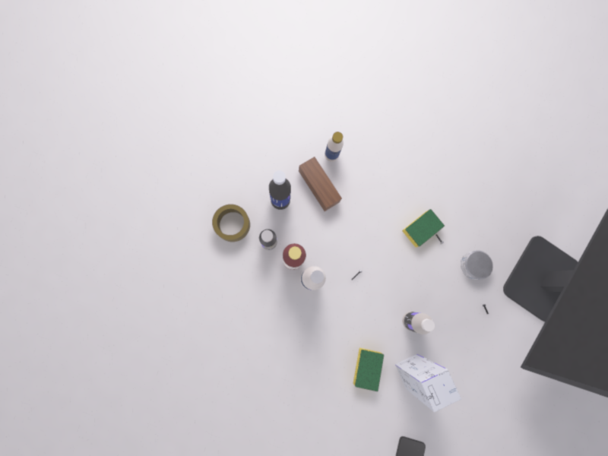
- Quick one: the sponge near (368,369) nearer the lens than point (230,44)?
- yes
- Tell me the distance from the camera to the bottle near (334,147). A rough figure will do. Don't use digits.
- one hundred one centimetres
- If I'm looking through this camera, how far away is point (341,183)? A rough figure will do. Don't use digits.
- one hundred ten centimetres
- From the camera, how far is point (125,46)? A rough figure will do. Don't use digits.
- one hundred fourteen centimetres
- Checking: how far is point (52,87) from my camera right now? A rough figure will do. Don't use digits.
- one hundred eleven centimetres
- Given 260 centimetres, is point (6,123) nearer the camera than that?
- yes
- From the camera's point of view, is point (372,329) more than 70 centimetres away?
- yes
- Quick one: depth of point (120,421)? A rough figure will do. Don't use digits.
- ninety-six centimetres
